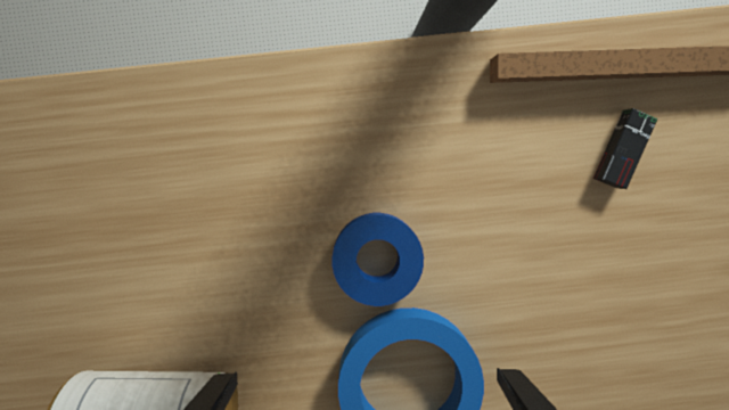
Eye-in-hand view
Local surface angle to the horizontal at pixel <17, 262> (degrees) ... 0
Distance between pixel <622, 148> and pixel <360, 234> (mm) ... 202
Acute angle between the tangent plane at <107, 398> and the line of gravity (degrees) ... 31
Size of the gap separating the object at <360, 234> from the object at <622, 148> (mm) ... 142
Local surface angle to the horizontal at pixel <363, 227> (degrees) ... 0
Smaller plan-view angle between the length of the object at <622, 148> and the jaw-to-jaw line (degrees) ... 67
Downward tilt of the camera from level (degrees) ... 85
